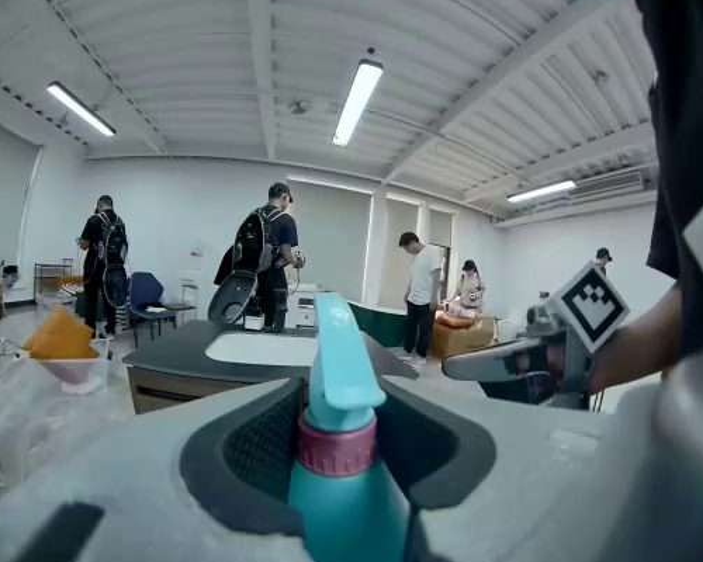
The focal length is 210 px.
How far is point (321, 145) away from the pink collar @ (338, 443)? I need it in feet.
About 11.5 feet.
Determine whether point (213, 349) is located at a distance greater than 5 feet from the camera. (Y/N)
N.
